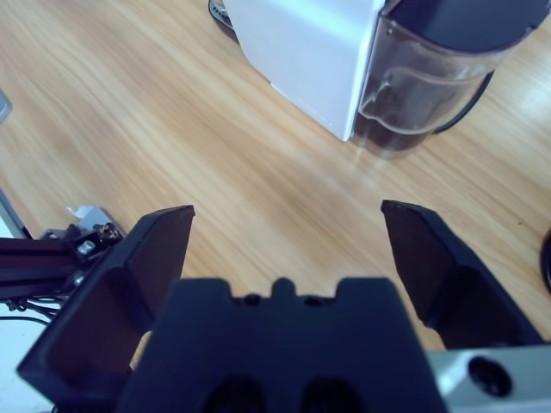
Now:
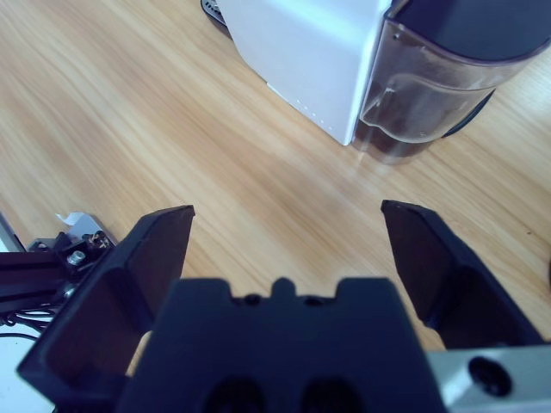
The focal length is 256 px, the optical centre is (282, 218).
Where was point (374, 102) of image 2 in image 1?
[370, 97]
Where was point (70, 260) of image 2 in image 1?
[80, 249]
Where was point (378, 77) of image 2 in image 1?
[374, 72]
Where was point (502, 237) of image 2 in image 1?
[494, 226]
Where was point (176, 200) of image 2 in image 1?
[183, 195]
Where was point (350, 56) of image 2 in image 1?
[350, 52]
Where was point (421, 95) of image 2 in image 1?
[414, 88]
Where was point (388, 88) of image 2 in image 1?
[384, 82]
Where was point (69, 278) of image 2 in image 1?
[79, 266]
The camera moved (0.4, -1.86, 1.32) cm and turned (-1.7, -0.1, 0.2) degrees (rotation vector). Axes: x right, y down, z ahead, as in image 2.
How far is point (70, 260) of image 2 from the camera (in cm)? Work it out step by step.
Match in image 1: (80, 249)
Lens distortion: small
With the camera's turn undone = (80, 249) rotated by (1.7, 0.1, -0.2) degrees = (81, 242)
Shift in y = 242 − 260 = -18 px
Pixels from centre = 242 − 218 = 24 px
Depth = (focal length × move down − pixels from centre × move ahead) / shift = (256 × (-1.86) − 24 × 1.32) / (-18) = (-476.16 − 31.68) / (-18) = -507.84 / (-18) = 28.2 cm
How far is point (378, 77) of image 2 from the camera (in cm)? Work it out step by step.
Match in image 1: (374, 72)
Lens distortion: small
With the camera's turn undone = (374, 72) rotated by (1.7, 0.1, -0.2) degrees = (376, 61)
Shift in y = 61 − 77 = -16 px
Pixels from centre = 61 − 218 = -157 px
Depth = (focal length × move down − pixels from centre × move ahead) / shift = (256 × (-1.86) − (-157) × 1.32) / (-16) = (-476.16 − (-207.24)) / (-16) = -268.92 / (-16) = 16.8 cm
